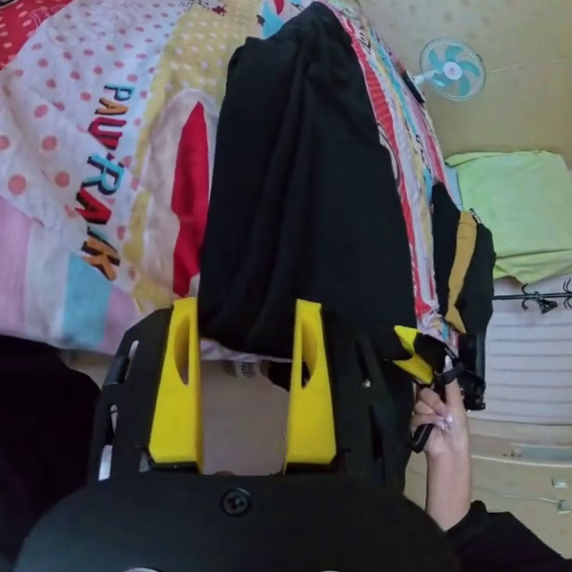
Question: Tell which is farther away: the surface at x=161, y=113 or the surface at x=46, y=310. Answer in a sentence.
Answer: The surface at x=161, y=113 is farther.

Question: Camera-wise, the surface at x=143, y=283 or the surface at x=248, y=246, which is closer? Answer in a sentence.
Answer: The surface at x=143, y=283 is closer.

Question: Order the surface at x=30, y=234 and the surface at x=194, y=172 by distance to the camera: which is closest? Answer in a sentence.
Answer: The surface at x=30, y=234 is closer.

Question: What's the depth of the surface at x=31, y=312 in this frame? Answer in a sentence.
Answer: It's 9.4 centimeters away.

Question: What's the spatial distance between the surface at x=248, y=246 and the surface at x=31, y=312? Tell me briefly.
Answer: Somewhere around 14.7 centimeters.

